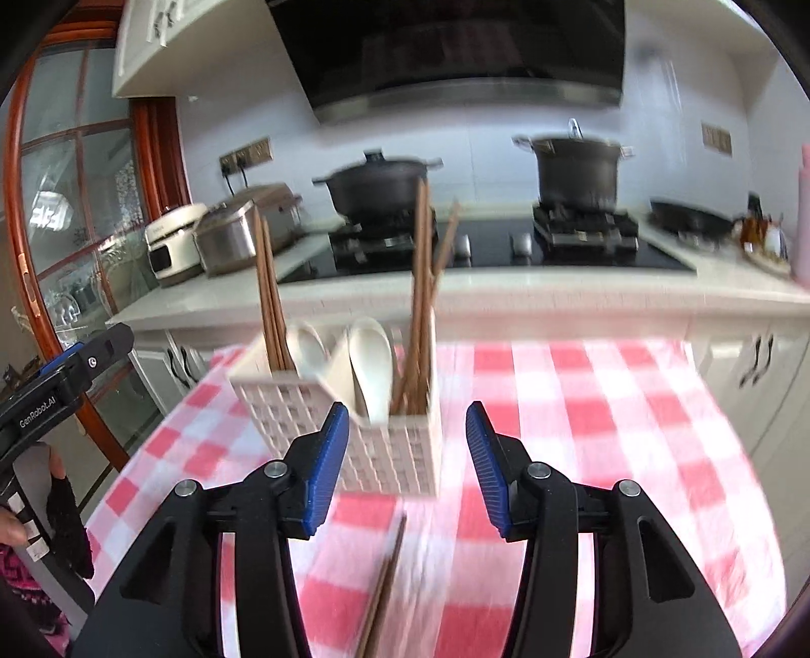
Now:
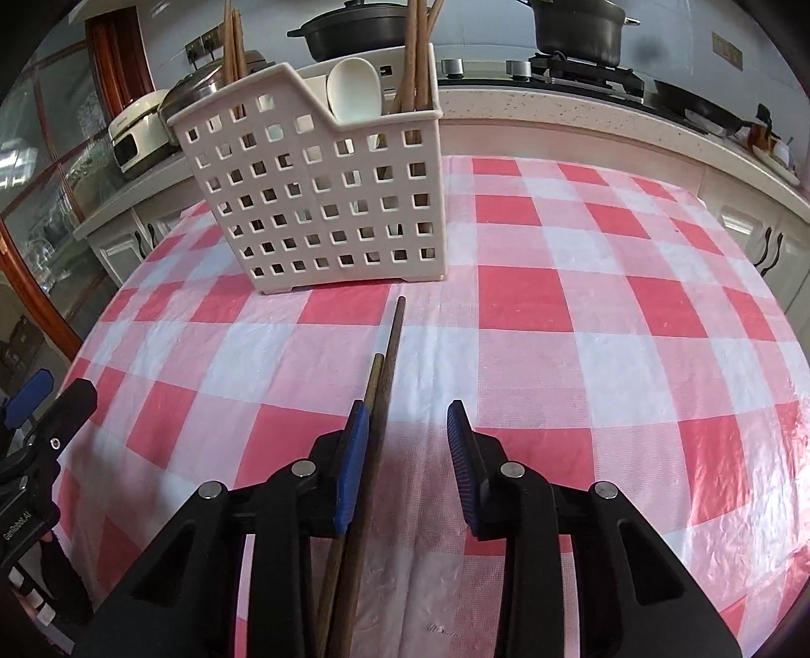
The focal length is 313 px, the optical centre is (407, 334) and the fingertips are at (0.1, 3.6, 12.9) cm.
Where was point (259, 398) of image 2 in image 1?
[305, 571]
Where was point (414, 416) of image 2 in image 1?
[407, 596]
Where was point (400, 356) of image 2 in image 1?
[401, 557]
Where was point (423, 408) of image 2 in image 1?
[413, 591]
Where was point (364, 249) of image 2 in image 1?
[379, 482]
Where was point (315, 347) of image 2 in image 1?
[344, 542]
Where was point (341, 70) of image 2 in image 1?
[360, 335]
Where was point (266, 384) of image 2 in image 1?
[309, 563]
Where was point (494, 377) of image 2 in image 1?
[461, 576]
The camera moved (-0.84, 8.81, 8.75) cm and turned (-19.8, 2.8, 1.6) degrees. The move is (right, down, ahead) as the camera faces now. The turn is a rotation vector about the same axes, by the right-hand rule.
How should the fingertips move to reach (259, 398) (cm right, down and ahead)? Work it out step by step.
Match in image 1: (305, 571)
Lens distortion: too large to triangulate
Depth ≈ 16.0 cm
Right of the camera ≈ -8.3 cm
Down from the camera ≈ 3.6 cm
From the fingertips = (right, down, depth) − fingertips = (-8.3, 3.6, 16.0) − (0.1, 3.6, 12.9) = (-8.4, 0.0, 3.1) cm
Would closing now pinch that exact spot? no
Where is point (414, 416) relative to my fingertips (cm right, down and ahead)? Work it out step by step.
Match in image 1: (407, 596)
Lens distortion: too large to triangulate
Depth ≈ 14.3 cm
Right of the camera = (x − centre x) × depth / focal length = (414 − 407) × 14.3 / 313 = 0.3 cm
Down from the camera = (y − centre y) × depth / focal length = (416 − 334) × 14.3 / 313 = 3.7 cm
From the fingertips = (right, down, depth) − fingertips = (0.3, 3.7, 14.3) − (0.1, 3.6, 12.9) = (0.2, 0.1, 1.4) cm
Would closing now pinch that exact spot? maybe
